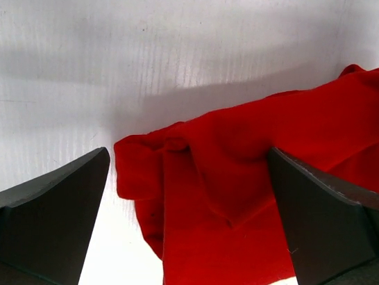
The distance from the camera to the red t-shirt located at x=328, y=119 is 0.158 m.
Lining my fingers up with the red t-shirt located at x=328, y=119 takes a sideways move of 0.082 m to the right.
